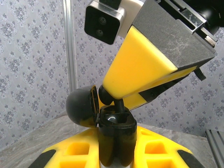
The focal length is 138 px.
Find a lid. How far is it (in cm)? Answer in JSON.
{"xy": [80, 106], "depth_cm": 6.7}
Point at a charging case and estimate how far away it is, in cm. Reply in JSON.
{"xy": [116, 140], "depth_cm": 6.3}
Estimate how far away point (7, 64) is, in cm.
50.8
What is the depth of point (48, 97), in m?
0.705
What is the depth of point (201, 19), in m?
0.110
